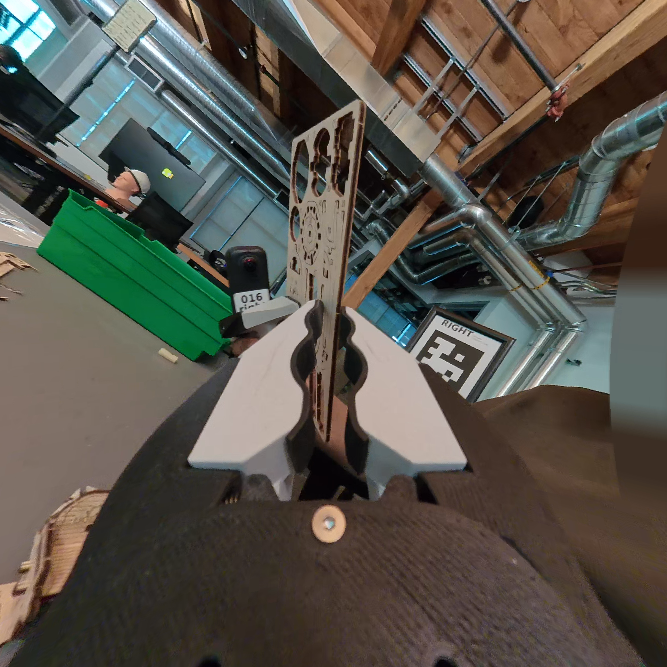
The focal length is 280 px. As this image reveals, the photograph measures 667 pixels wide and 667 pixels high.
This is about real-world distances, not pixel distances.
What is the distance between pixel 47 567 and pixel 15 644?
31 millimetres

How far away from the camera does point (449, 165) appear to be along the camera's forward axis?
3.013 meters

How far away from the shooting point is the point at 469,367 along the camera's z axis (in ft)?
2.542

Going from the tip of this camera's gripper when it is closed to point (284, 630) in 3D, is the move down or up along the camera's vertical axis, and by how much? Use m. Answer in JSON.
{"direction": "down", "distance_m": 0.056}

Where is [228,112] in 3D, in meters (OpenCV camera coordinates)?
(-1.729, -3.650, 4.619)

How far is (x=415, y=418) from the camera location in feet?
0.245

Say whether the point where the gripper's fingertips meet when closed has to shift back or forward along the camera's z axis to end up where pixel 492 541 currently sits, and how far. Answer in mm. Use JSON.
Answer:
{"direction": "back", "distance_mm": 105}

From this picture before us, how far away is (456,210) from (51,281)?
2.788 m

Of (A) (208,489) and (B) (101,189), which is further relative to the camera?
(B) (101,189)

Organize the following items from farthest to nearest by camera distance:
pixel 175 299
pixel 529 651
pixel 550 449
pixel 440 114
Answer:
pixel 440 114
pixel 175 299
pixel 550 449
pixel 529 651

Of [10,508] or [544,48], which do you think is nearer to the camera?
[10,508]

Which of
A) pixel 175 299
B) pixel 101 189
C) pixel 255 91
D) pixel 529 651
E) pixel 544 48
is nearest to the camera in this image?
pixel 529 651

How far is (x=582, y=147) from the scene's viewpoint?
2309mm

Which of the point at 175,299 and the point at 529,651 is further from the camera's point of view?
the point at 175,299

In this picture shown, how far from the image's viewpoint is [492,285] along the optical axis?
3391mm

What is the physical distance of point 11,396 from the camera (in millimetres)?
186

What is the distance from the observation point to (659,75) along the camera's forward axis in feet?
5.652

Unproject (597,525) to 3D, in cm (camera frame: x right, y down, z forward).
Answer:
(19.3, 14.1, 20.5)

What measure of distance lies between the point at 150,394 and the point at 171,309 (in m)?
0.179

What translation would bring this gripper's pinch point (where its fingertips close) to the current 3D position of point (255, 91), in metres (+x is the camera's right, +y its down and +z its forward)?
(-1.270, -3.939, 4.426)

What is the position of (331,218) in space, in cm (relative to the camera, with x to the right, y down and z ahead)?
(-0.1, -5.6, 13.6)

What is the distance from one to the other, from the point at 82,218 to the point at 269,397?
1.625 ft

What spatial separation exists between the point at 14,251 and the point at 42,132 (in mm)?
2602

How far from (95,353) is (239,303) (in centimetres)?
15.3

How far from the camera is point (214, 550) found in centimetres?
4.7

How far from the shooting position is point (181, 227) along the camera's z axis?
2.932 m

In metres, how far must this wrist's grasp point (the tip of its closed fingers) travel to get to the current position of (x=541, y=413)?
0.324
